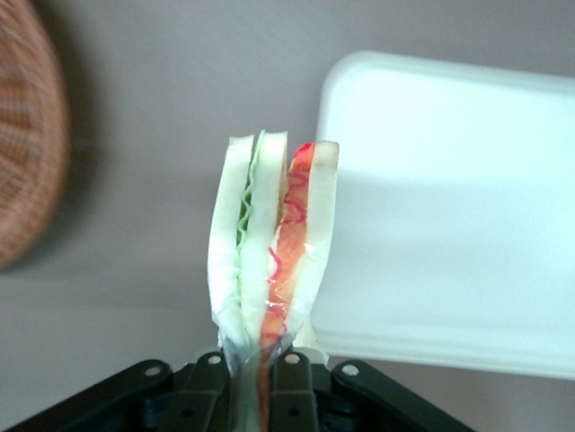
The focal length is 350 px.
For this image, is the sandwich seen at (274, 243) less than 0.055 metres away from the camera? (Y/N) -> N
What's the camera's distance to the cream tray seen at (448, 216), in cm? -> Estimated at 31.0 centimetres.
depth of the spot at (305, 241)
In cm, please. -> It's roughly 11.3 centimetres from the lens.
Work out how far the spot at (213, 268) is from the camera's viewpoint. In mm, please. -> 114 millimetres or so.
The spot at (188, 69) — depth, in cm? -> 27.7 centimetres from the camera.
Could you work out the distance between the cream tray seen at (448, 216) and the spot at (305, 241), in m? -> About 0.240 metres.
